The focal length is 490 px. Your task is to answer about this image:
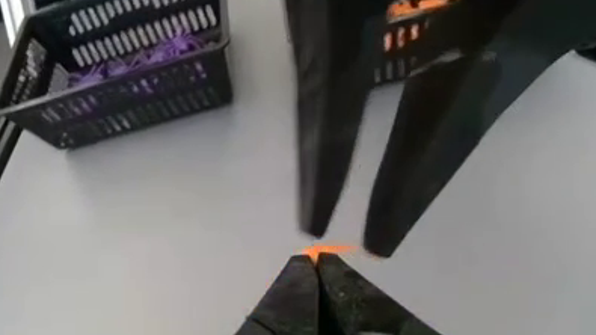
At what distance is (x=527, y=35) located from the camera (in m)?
0.111

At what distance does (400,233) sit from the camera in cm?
12.4

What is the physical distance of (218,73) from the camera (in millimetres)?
296

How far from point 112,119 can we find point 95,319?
0.130m

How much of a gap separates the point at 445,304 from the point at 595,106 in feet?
0.441

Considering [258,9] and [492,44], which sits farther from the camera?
[258,9]

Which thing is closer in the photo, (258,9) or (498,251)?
(498,251)

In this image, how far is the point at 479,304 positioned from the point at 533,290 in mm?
23

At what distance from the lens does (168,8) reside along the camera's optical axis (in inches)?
14.20

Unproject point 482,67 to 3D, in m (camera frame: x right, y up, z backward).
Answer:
(0.040, 0.022, -0.112)

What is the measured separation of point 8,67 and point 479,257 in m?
0.310

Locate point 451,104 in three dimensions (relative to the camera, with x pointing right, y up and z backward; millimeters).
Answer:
(34, 14, -114)

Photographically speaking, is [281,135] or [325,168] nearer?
[325,168]

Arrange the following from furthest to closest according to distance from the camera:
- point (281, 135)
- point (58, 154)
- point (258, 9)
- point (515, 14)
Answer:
point (258, 9) → point (58, 154) → point (281, 135) → point (515, 14)

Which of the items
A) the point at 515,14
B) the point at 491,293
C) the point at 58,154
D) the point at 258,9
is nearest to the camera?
the point at 515,14

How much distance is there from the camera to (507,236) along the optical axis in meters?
0.228

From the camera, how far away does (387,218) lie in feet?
0.395

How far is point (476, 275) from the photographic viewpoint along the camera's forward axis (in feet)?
0.720

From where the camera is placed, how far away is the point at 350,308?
77mm

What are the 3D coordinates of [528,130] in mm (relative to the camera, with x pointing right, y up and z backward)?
(118, 19, -262)

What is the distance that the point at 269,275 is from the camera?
0.241 meters

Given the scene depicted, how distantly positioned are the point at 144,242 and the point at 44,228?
7.5 centimetres
